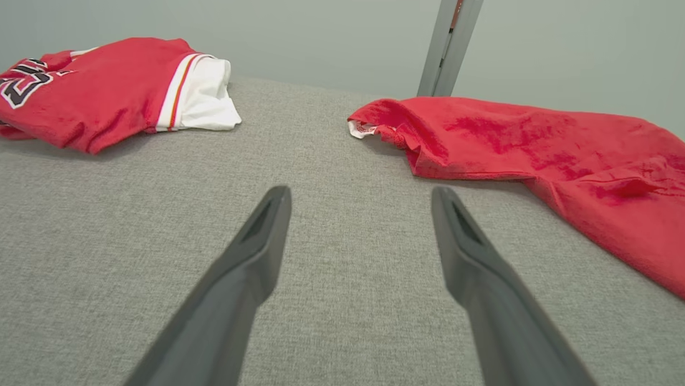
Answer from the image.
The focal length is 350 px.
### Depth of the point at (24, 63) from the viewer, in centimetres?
31.3 cm

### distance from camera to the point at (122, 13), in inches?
25.3 in

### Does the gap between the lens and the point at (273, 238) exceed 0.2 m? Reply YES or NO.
NO

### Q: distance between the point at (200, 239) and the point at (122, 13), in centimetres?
65.1 cm

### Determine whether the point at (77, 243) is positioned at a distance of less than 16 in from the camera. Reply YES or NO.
YES

